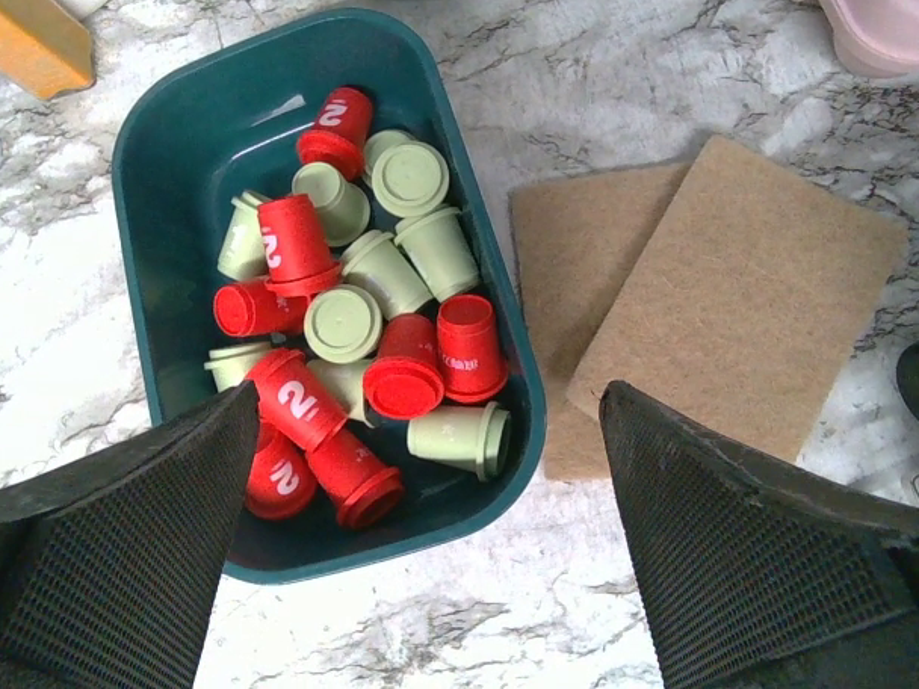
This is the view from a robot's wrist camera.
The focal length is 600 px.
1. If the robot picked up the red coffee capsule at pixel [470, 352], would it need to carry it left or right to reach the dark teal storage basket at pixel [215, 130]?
Left.
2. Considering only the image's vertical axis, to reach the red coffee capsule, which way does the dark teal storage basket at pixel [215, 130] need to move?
Down.
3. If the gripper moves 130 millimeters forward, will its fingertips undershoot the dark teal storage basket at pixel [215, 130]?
Yes.
